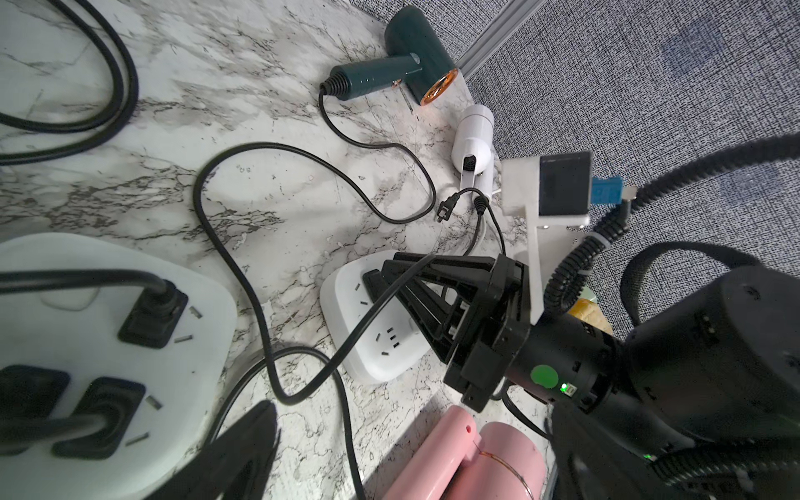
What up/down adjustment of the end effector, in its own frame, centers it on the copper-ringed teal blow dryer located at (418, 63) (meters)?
Move the gripper 0.14 meters up.

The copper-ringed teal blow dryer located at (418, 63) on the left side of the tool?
no

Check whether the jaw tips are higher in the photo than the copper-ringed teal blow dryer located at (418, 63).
No.

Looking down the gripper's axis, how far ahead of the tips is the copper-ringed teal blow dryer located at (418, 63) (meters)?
0.42 meters ahead.

